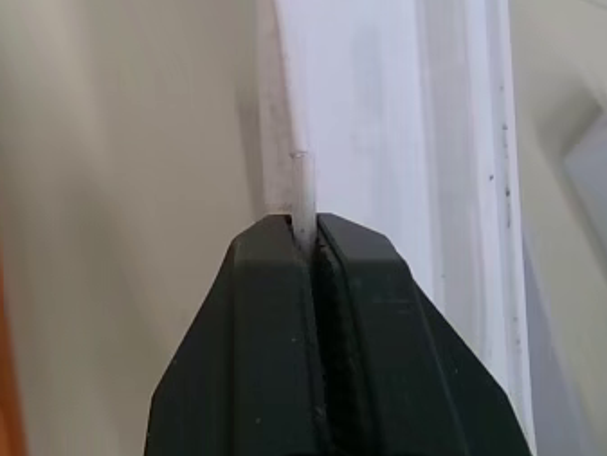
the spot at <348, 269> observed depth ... 78 millimeters.
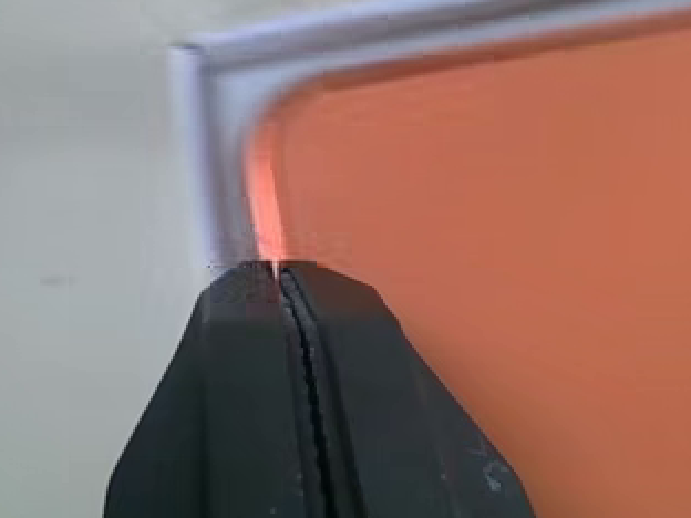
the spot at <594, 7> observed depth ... 131 millimeters.
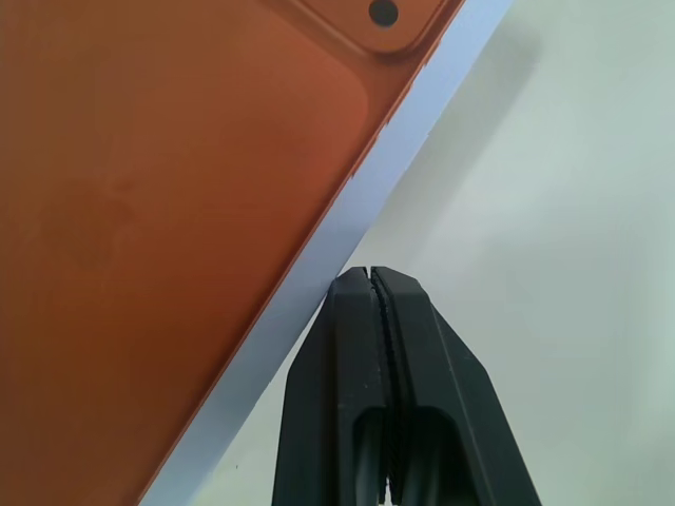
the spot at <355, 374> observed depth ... 62 millimeters.
